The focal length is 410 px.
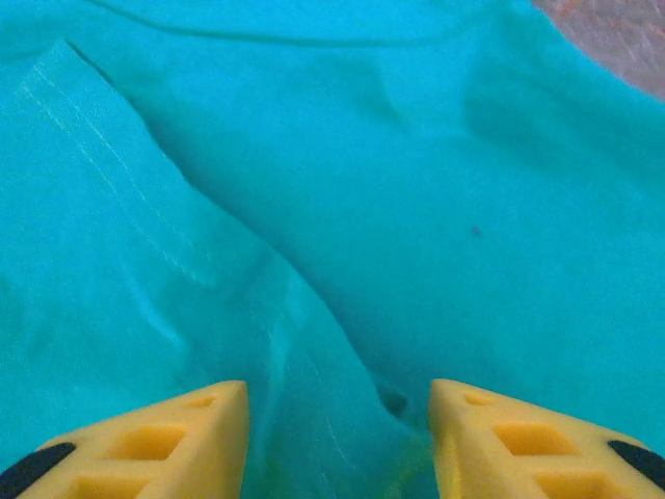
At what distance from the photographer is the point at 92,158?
0.121 meters

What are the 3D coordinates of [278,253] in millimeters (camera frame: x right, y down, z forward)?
(-16, 2, 112)

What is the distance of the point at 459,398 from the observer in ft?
0.258

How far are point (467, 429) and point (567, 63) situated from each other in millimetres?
104

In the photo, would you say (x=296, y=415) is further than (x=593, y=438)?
Yes

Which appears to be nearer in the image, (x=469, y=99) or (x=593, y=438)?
(x=593, y=438)

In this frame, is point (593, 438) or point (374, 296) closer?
point (593, 438)

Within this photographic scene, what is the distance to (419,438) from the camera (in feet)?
0.314

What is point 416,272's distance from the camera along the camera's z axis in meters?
0.109

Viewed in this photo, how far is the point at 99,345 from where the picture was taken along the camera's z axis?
0.371 feet

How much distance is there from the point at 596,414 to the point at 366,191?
0.082 metres

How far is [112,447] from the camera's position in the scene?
0.212 feet

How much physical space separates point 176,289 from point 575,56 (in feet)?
0.428

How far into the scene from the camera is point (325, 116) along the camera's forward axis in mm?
117

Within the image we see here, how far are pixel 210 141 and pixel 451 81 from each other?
0.072 meters

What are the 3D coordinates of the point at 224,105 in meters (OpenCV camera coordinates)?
(-0.033, -0.042, 0.120)

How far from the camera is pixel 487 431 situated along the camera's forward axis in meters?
0.066

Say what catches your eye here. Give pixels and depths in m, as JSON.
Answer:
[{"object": "teal t-shirt", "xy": [448, 207], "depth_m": 0.111}]
